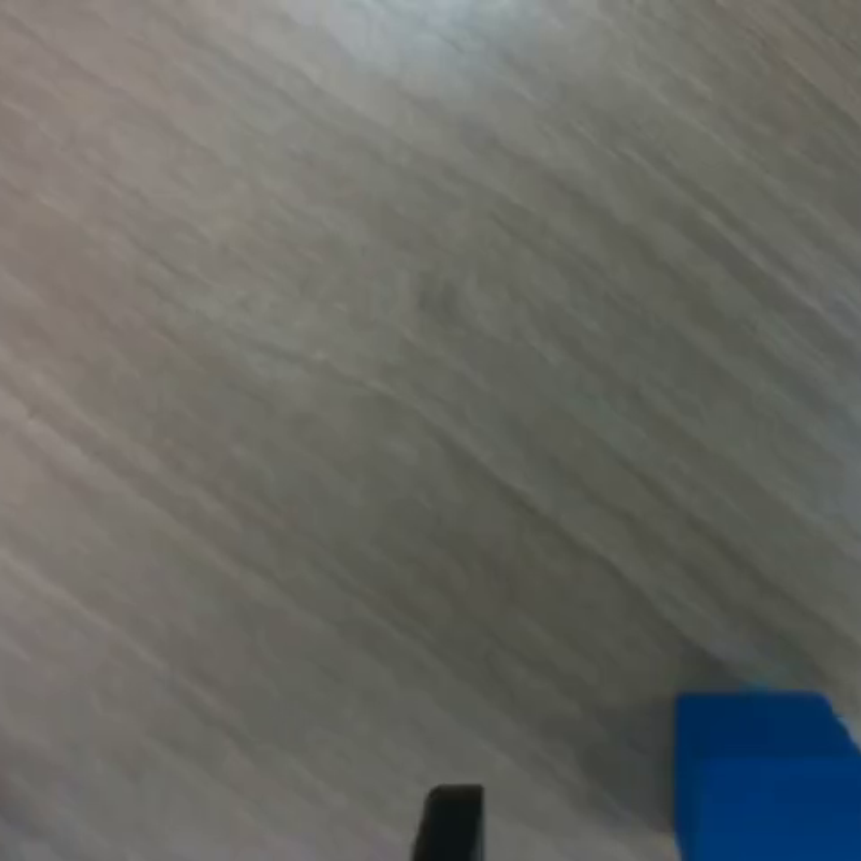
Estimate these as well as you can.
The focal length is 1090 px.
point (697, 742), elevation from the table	2 cm
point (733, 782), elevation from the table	3 cm
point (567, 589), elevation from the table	0 cm
